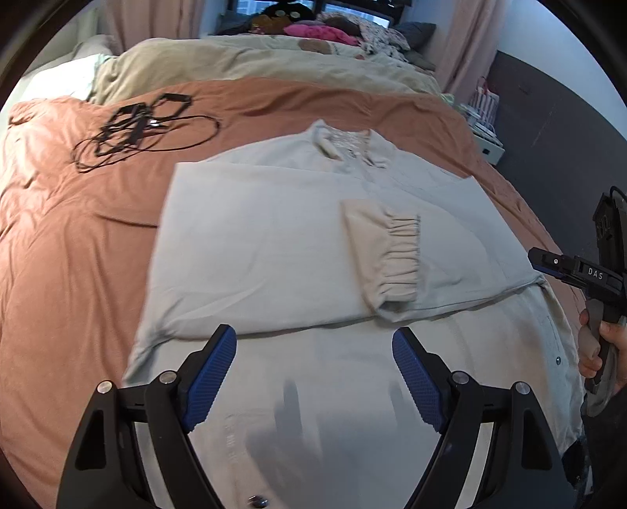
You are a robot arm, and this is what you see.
sensor-to-point (193,319) distance:
199mm.
point (401,277) distance from viewpoint:
236mm.
point (262,213) z distance from camera:
299mm.
point (217,259) vs point (387,446) nearer camera:
Point (387,446).
point (404,432) distance from lens:
165mm.
3D dist point (388,315) to point (387,446):
132mm.
point (388,315) depth:
236mm.
point (401,277)–point (217,259) distance:
195mm.
